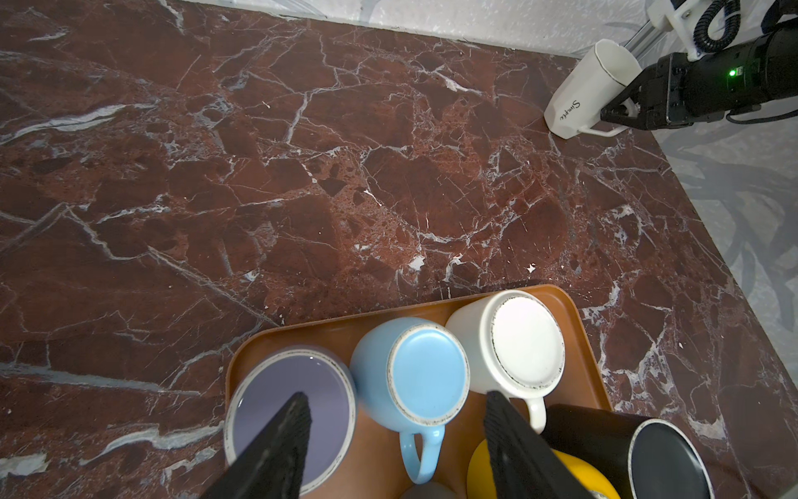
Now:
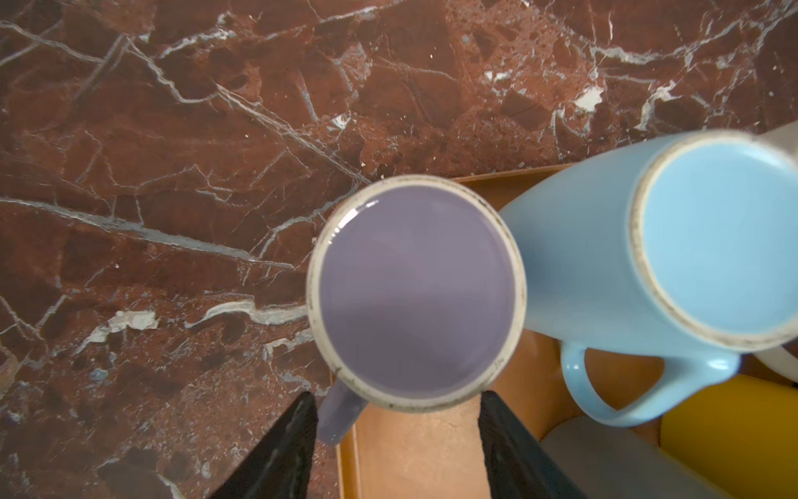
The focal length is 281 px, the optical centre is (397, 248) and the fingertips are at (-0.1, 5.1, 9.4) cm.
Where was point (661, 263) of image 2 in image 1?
[400, 388]
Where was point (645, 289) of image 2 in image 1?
[393, 401]
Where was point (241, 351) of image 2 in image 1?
[138, 480]
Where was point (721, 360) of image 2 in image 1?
[434, 432]
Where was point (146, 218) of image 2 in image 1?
[54, 361]
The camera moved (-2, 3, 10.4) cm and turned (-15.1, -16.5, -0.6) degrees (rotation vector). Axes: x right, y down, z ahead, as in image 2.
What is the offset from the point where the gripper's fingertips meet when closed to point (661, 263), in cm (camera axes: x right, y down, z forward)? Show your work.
Same point in image 1: (400, 388)
Lens distortion: small
With the camera's turn undone = (400, 388) rotated by (15.1, 16.5, 0.6) degrees = (479, 309)
Disparity in x = 479 - 661 = -182 px
Pixels from centre = 479 - 397 = 82 px
Depth = (focal length * move right - pixels from centre * move ahead) / disparity = (281 * (-2) - 82 * 10.4) / (-182) = (-562 - 852.8) / (-182) = -1414.8 / (-182) = 7.8 cm
Right of the camera = (x - centre x) * depth / focal length = (661 - 397) * 7.8 / 281 = 7.3 cm
Down from the camera = (y - centre y) * depth / focal length = (263 - 248) * 7.8 / 281 = 0.4 cm
From the fingertips = (right, down, depth) - fingertips = (7.3, 0.4, 7.8) - (-0.1, 5.1, 9.4) = (7.4, -4.7, -1.6) cm
Between the fingers? no
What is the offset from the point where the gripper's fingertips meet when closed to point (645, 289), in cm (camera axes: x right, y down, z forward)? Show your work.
Same point in image 1: (393, 401)
Lens distortion: small
With the camera's turn undone = (393, 401) rotated by (15.1, 16.5, 0.6) degrees = (471, 319)
Disparity in x = 471 - 645 = -174 px
Pixels from centre = 471 - 397 = 74 px
Depth = (focal length * move right - pixels from centre * move ahead) / disparity = (281 * (-2) - 74 * 10.4) / (-174) = (-562 - 769.6) / (-174) = -1331.6 / (-174) = 7.7 cm
Right of the camera = (x - centre x) * depth / focal length = (645 - 397) * 7.7 / 281 = 6.8 cm
Down from the camera = (y - centre y) * depth / focal length = (289 - 248) * 7.7 / 281 = 1.1 cm
From the fingertips = (right, down, depth) - fingertips = (6.8, 1.1, 7.7) - (-0.1, 5.1, 9.4) = (6.9, -4.0, -1.7) cm
Between the fingers? no
